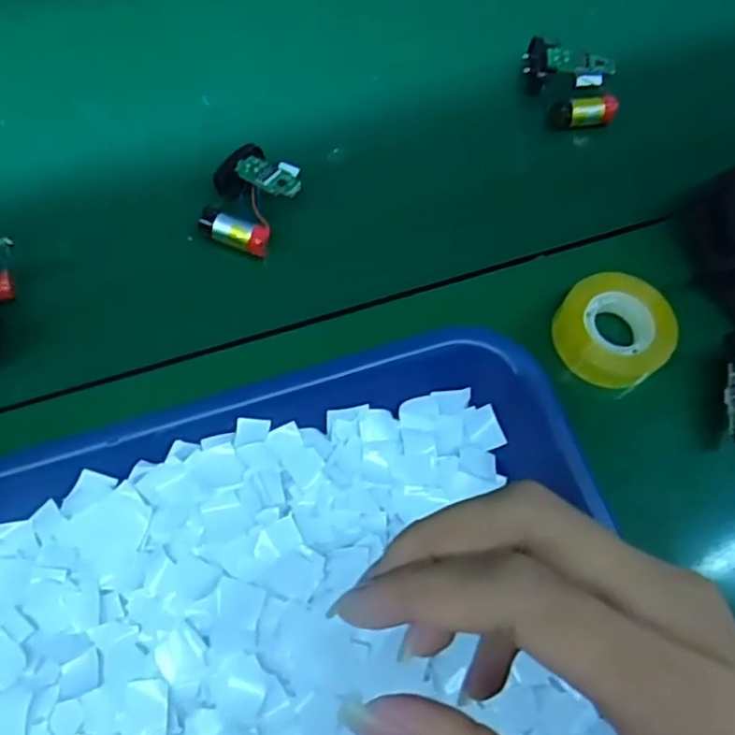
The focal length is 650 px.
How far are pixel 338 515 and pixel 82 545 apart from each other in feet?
0.35

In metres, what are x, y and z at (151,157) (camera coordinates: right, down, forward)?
(-0.120, -0.117, 0.365)

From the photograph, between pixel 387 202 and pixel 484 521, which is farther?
pixel 387 202

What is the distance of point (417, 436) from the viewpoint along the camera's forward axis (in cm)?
30.5

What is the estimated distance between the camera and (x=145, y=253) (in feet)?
1.14

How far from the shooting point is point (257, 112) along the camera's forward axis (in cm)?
38.7

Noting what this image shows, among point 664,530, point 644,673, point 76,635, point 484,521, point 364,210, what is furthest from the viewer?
point 364,210

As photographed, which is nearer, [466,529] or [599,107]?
[466,529]

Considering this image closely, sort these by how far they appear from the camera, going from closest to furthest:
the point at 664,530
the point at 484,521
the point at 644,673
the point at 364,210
the point at 644,673 → the point at 484,521 → the point at 664,530 → the point at 364,210

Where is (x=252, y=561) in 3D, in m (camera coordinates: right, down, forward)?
(-0.046, 0.078, 0.262)

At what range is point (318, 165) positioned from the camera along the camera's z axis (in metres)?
0.37

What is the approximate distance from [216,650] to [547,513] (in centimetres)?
15.3

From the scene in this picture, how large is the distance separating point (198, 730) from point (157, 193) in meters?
0.26

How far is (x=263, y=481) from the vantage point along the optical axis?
27.5 cm

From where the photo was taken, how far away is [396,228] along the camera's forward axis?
1.216 feet

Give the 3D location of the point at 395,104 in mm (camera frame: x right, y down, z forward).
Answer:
(17, -160, 396)

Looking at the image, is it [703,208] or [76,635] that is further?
[703,208]

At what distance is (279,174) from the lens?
0.34m

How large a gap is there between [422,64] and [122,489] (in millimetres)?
309

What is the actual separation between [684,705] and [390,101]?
1.168 feet

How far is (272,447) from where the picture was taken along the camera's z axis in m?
0.29

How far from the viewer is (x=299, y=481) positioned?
0.926 feet

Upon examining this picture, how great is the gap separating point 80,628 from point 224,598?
0.06m
